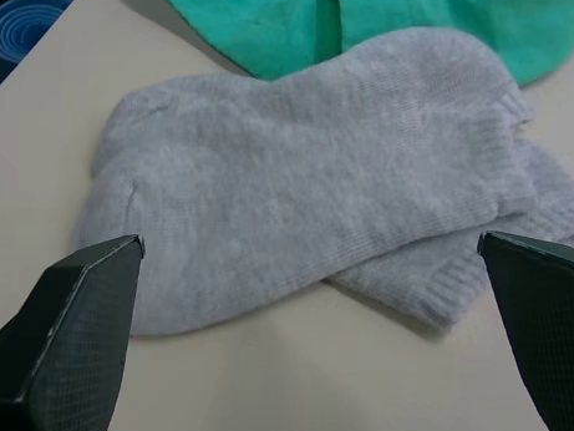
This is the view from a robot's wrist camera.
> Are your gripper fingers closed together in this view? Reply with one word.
No
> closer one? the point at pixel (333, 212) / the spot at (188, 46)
the point at pixel (333, 212)
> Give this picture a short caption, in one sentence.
Soft grey knitted fabric lies on a pale surface between two dark gripper fingers.
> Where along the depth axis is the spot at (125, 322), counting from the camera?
8.8 cm
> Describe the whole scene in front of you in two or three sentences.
A grey knitted item with ribbed edges lies folded on a pale, smooth surface, with bright green fabric behind it. Something blue with curved ridges shows in the top left corner. Your two dark, textured gripper fingers reach in from the left and right sides.
